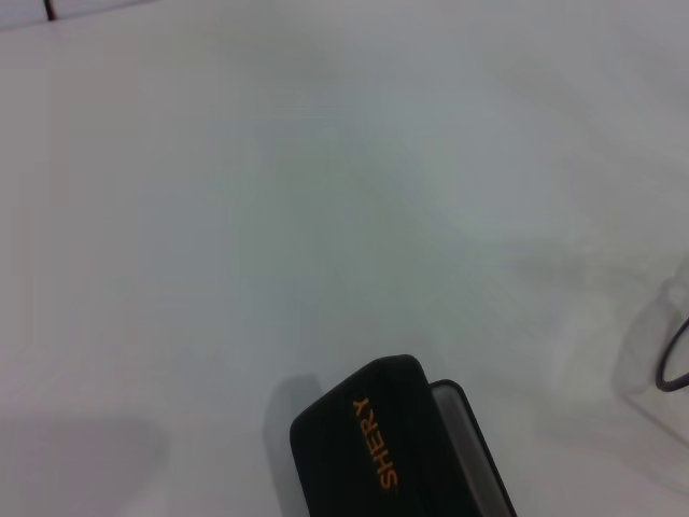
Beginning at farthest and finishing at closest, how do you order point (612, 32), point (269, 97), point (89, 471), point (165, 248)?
point (612, 32) → point (269, 97) → point (165, 248) → point (89, 471)

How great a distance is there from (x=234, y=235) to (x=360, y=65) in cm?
14.3

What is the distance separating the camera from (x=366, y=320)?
0.31m

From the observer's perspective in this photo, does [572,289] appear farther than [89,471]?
Yes

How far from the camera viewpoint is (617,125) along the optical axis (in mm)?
402

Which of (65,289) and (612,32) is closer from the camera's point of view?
(65,289)

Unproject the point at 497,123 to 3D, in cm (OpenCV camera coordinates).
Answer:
(9.4, -8.1, 38.7)

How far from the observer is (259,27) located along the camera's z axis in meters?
0.39

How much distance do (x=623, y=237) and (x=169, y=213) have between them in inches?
9.52

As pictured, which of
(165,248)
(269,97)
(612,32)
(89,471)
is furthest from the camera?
(612,32)

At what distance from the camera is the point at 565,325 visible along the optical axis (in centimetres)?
32.5

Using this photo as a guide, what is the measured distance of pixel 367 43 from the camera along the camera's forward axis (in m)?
0.40

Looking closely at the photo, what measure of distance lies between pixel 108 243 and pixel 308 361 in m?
0.11

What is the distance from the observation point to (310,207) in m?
0.34

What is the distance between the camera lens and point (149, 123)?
0.34m

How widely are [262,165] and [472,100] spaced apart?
13.7cm

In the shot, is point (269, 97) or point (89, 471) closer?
point (89, 471)

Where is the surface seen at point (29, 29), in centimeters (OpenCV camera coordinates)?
(-16.8, -12.7, 36.1)

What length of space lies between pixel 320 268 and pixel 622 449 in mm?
160

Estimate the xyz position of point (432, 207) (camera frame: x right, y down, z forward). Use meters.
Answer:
(0.051, -0.029, 0.350)

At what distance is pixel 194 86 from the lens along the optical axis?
362 mm

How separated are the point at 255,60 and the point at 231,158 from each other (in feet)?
0.24

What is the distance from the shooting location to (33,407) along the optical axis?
0.27 metres
